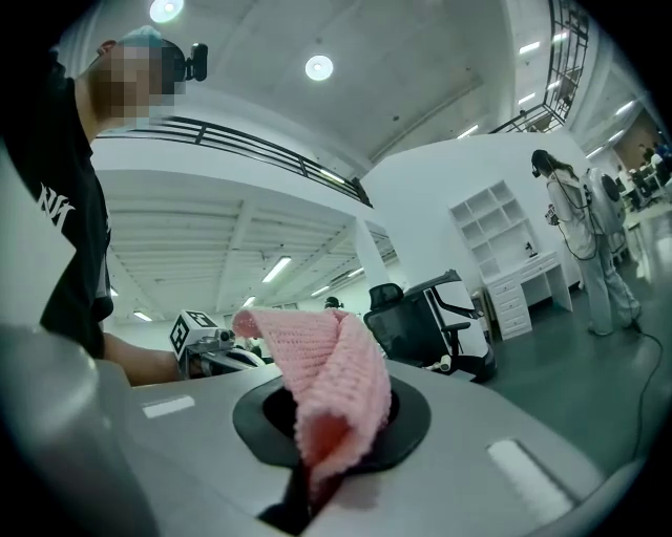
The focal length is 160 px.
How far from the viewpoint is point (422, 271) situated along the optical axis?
262.7cm

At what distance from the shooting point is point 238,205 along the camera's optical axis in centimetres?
169.8

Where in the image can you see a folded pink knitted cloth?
(324, 389)

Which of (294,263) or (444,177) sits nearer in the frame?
(444,177)

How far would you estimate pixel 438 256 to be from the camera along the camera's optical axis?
2411 millimetres

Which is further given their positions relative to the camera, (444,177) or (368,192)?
(368,192)

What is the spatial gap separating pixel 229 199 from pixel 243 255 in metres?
1.336

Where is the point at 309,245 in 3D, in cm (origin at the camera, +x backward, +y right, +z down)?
(-333.9, -54.0, -55.8)

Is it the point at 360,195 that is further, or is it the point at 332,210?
the point at 360,195

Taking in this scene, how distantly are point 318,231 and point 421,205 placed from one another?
1971mm

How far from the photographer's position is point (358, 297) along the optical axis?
5.408 meters

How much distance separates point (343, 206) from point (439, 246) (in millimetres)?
1738

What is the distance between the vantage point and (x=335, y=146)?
3.667 meters

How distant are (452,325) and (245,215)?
236.3cm

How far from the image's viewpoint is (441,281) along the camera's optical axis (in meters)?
1.311

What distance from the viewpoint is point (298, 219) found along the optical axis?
8.033 ft

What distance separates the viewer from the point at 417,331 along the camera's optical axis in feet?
4.079

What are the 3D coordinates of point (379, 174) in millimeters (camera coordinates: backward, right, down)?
(-3020, 969, -2094)
